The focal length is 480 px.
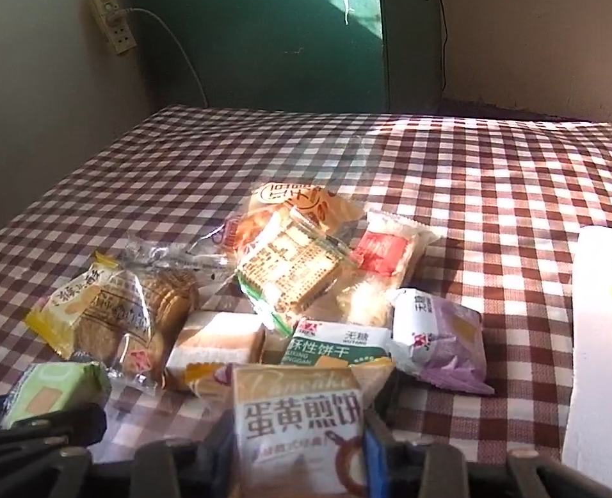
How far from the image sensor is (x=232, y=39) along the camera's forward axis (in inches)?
37.82

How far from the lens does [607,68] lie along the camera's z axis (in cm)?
132.9

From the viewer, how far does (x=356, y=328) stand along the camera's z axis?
0.861 ft

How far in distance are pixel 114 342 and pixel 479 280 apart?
0.812 feet

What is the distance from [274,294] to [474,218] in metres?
0.207

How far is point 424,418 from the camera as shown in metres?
0.229

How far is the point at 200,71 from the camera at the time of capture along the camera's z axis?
1.035 meters

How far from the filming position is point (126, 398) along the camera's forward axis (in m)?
0.260

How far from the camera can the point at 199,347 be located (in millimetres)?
263

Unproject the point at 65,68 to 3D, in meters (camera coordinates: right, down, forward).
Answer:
(-0.492, -0.388, 0.855)

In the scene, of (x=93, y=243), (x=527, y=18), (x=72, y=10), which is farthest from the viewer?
(x=527, y=18)

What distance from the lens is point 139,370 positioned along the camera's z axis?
0.854 ft

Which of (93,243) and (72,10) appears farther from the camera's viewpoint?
(72,10)

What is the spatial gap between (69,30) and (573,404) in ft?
3.438

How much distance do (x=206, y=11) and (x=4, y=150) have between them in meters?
0.508

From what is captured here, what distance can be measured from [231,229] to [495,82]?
4.952ft

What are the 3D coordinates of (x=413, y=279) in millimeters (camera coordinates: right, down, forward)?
(75, 21, 327)

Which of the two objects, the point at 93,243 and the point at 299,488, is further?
the point at 93,243

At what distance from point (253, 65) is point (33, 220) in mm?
657

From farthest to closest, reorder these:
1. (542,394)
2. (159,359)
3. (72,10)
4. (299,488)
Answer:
1. (72,10)
2. (159,359)
3. (542,394)
4. (299,488)

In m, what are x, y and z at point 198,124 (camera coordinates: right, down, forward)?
(-0.163, -0.194, 0.706)

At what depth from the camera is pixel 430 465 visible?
8.2cm

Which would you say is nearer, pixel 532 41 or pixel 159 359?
pixel 159 359
